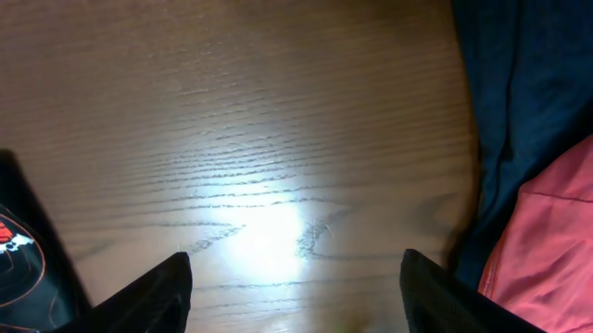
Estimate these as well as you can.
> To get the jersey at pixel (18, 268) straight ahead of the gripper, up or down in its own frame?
Down
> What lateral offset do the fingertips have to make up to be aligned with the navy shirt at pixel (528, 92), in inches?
5.5 inches to the right
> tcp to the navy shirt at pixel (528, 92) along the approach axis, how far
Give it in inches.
4.3 inches
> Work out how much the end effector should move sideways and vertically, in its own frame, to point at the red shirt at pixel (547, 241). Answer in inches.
6.2 inches to the right, 1.9 inches down
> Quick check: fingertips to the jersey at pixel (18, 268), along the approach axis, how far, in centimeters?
10.1 centimeters
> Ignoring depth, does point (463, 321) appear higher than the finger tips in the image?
Nope
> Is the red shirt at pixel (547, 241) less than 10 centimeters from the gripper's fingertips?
Nope
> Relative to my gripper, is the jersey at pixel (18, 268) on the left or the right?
Left
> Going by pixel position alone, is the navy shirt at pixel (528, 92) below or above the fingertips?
Above
